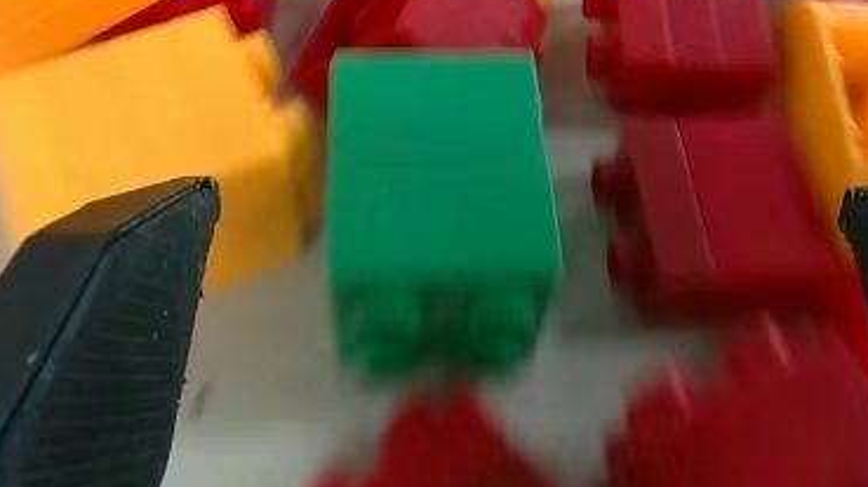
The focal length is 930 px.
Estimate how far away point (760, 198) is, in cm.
14.6
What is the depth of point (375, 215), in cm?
12.4
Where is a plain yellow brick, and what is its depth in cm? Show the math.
Location: (139, 137)
Edge pixels: (3, 217), (309, 115)
Size in pixels = sqrt((309 - 3)^2 + (217 - 115)^2) = 323 px
True size ≈ 4.5 cm
Depth = focal length * true size / size in pixels = 930 * 4.5 / 323 = 13.0 cm
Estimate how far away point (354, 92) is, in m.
0.136
